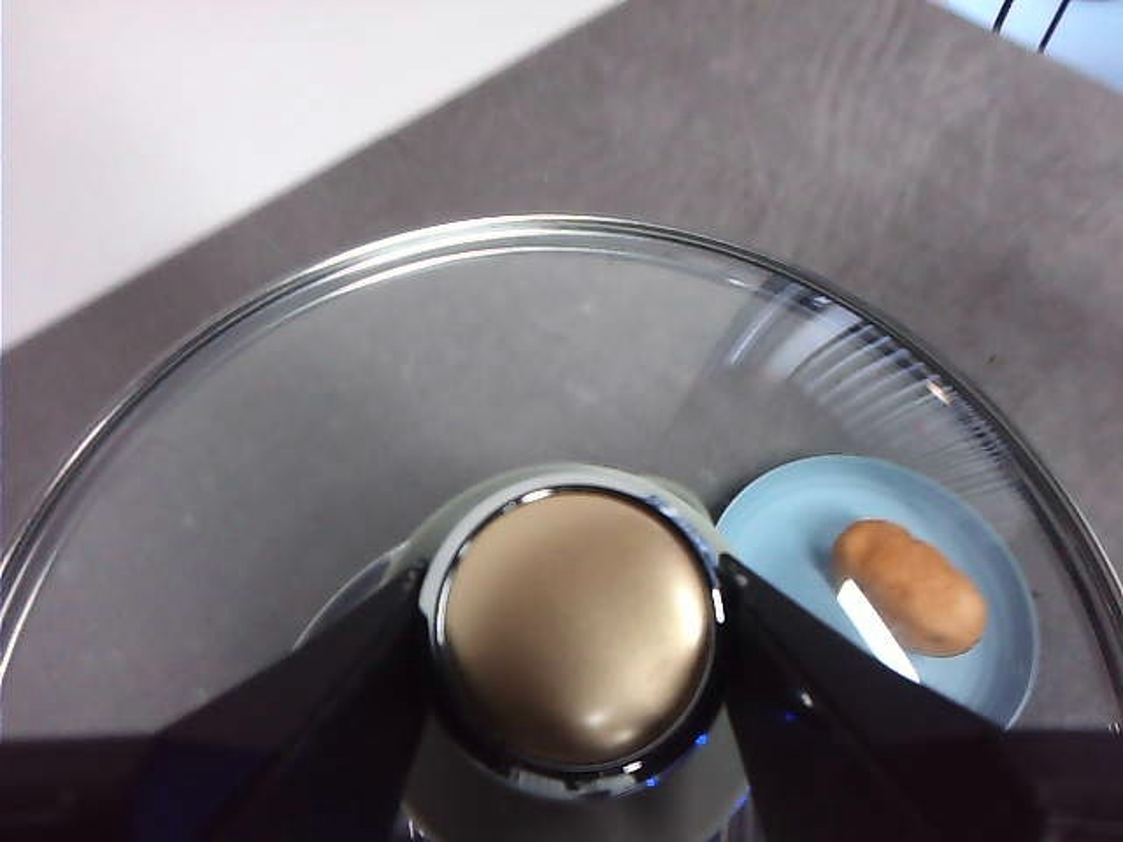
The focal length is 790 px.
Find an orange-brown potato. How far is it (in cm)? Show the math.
Location: (934, 609)
Edges: (881, 616), (941, 555)
Apparent size = √((941 − 881)² + (616 − 555)²) = 86 px
True size ≈ 5.0 cm
Depth = focal length × true size / apparent size = 790 × 5.0 / 86 = 45.9 cm
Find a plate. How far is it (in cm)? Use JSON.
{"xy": [781, 525], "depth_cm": 53.6}
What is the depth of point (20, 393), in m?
0.609
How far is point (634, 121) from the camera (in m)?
0.770
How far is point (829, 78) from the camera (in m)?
0.801
